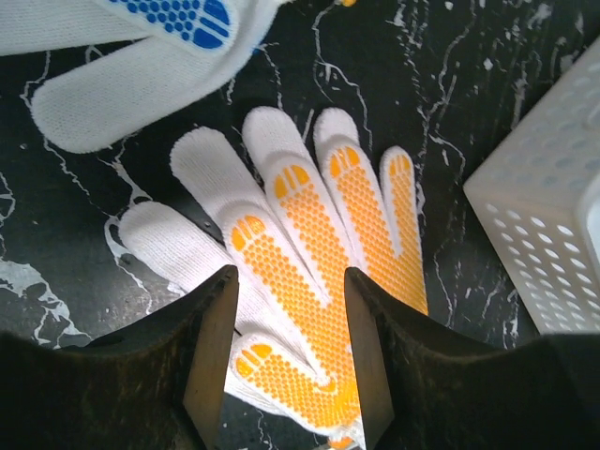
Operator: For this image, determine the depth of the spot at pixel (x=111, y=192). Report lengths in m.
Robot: 0.167 m.
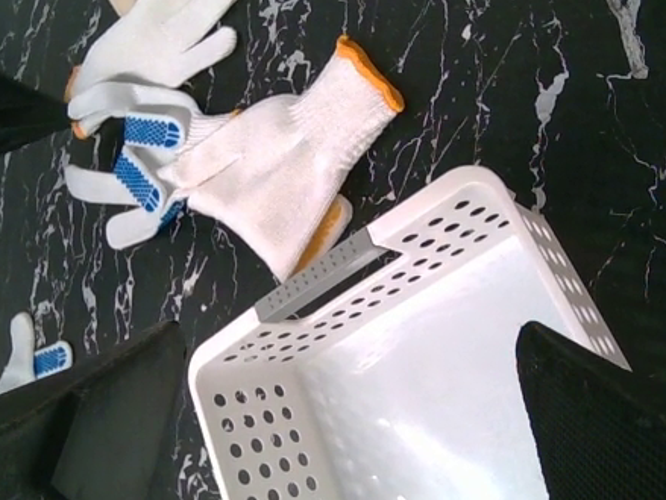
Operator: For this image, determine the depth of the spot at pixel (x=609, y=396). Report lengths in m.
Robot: 0.092 m.
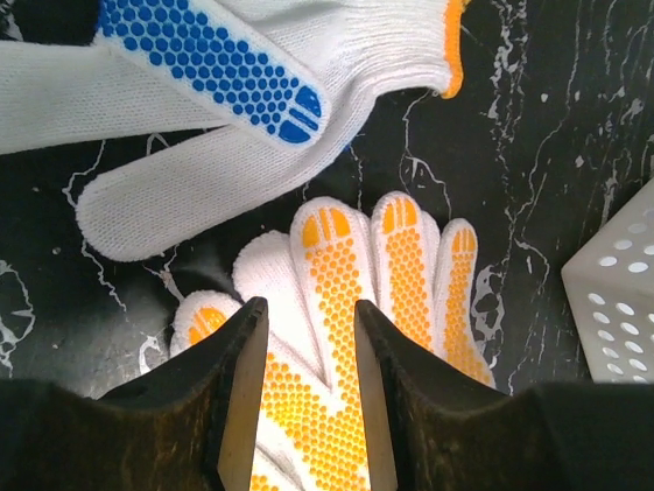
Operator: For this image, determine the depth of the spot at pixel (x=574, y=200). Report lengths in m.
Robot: 0.266 m.
